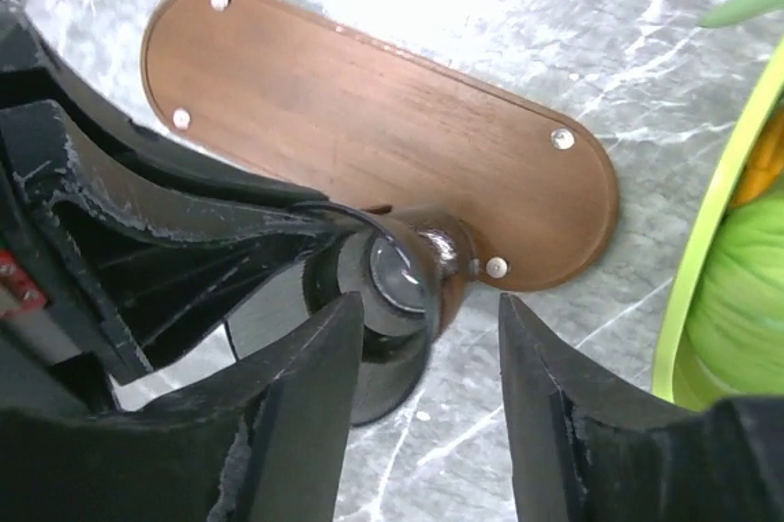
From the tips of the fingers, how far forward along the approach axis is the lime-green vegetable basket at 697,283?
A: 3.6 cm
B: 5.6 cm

B

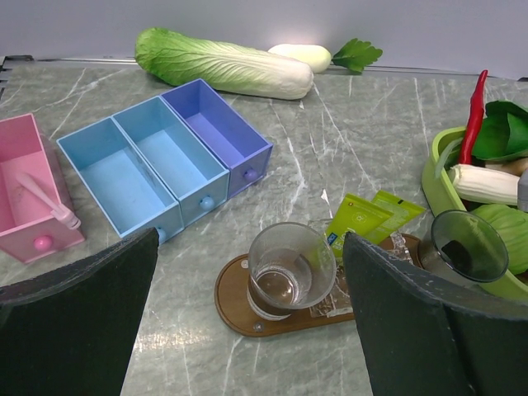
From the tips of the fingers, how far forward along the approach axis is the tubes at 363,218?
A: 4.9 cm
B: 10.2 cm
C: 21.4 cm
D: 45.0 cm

B

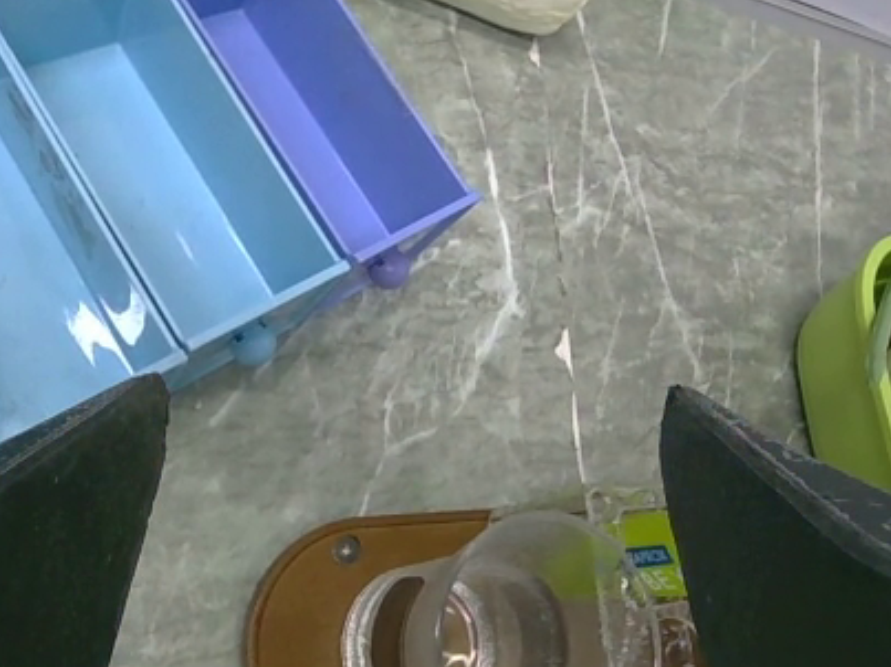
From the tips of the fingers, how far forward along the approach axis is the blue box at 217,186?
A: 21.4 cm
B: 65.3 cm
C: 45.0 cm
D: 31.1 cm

A

